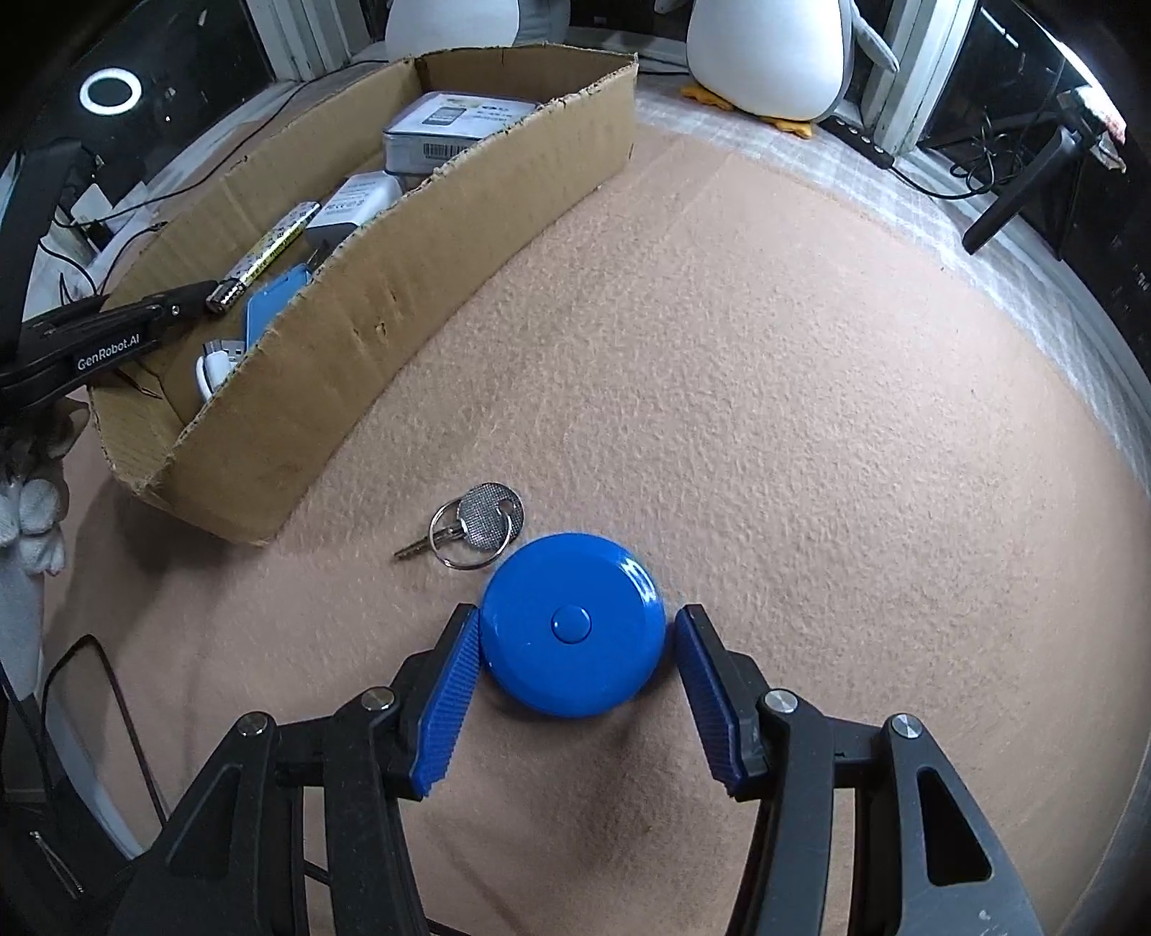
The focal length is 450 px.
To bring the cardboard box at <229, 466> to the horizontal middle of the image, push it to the right.
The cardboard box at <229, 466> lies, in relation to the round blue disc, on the left side of it in the image.
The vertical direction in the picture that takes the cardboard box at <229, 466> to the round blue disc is down.
